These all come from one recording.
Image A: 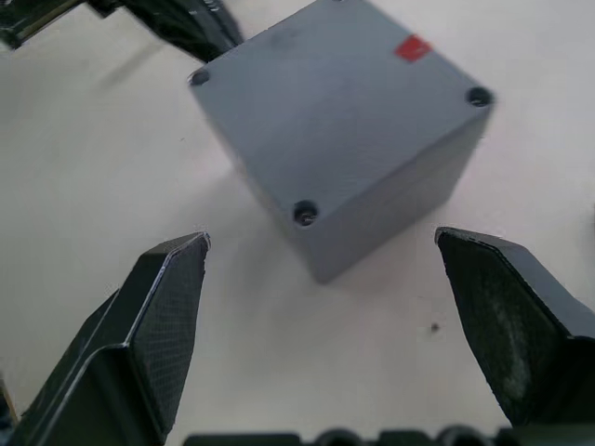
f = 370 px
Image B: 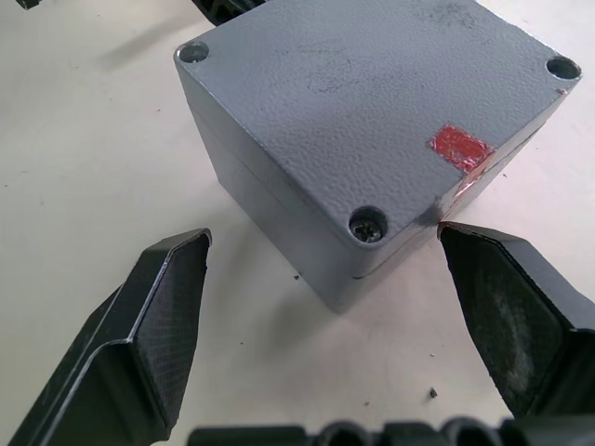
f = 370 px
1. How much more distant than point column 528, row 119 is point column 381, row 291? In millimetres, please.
I'd say 38 mm.
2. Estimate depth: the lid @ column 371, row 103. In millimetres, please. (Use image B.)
Depth: 85 mm.
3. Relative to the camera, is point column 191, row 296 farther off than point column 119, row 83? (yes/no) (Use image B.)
No
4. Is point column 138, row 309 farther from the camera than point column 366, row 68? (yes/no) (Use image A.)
No
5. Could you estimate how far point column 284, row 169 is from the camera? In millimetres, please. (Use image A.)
Roughly 111 mm from the viewpoint.
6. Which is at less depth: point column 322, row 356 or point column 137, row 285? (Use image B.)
That's point column 137, row 285.
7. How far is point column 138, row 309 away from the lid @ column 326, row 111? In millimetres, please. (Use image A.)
About 83 mm apart.
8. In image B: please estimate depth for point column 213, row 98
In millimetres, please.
About 85 mm.
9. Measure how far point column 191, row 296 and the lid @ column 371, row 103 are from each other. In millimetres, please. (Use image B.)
The distance is about 62 mm.
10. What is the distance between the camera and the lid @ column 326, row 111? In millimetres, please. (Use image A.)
117 mm, roughly.
